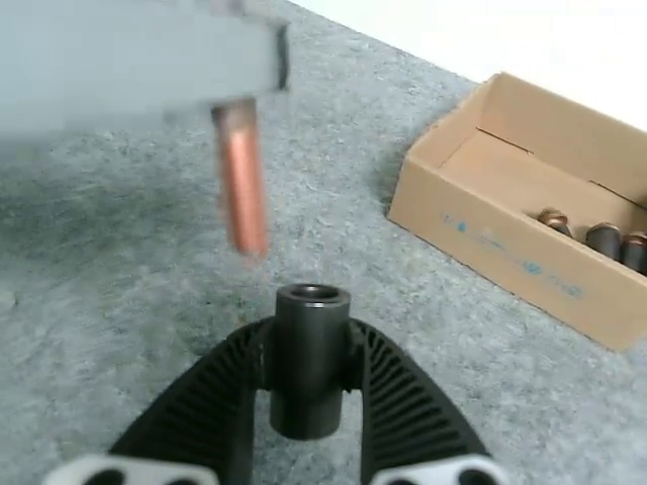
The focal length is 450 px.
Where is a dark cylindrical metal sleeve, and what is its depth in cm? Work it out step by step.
Location: (310, 320)
Endpoints: (304, 438), (313, 285)
Size in pixels = sqrt((313 - 304)^2 + (438 - 285)^2) = 153 px
Real size: about 3.9 cm
Depth = focal length * real size / size in pixels = 450 * 3.9 / 153 = 11.5 cm
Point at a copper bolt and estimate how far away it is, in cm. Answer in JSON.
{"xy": [235, 120], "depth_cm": 8.9}
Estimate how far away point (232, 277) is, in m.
0.25
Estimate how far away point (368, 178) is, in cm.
32.2
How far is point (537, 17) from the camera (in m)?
0.39
